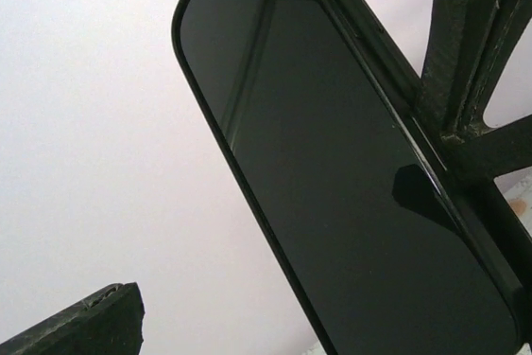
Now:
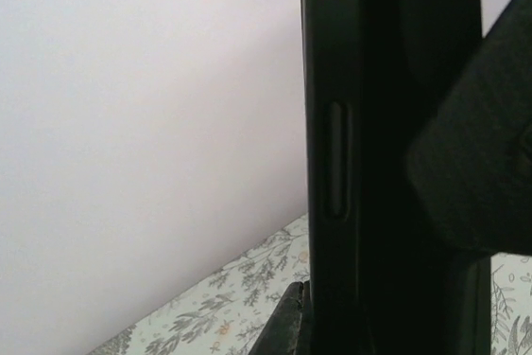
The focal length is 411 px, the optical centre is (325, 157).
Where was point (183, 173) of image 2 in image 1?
hidden
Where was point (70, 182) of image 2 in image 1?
[220, 248]
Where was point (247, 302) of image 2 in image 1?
hidden
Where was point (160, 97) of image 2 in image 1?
hidden
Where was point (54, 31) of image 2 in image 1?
[202, 135]
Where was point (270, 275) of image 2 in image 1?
hidden
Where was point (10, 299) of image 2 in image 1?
[184, 347]
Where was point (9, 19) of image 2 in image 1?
[175, 132]
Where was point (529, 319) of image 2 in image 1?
out of view
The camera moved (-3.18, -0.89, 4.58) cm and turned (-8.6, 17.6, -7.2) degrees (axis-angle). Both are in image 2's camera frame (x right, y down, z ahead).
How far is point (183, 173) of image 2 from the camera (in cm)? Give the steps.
Match in image 1: hidden, so can't triangulate
Depth ≈ 36.3 cm
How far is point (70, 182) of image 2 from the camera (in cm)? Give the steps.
Match in image 1: (220, 248)
Lens distortion: small
Without the rotation = (220, 248) rotated by (8.6, -17.6, 7.2) degrees = (65, 169)
Disparity in y = 169 - 182 = -13 px
Pixels from centre = 169 - 157 = 12 px
Depth = (focal length · move down - pixels from centre · move ahead) / disparity = (411 · (-0.89) - 12 · 4.58) / (-13) = (-365.79 - 54.96) / (-13) = -420.75 / (-13) = 32.4 cm
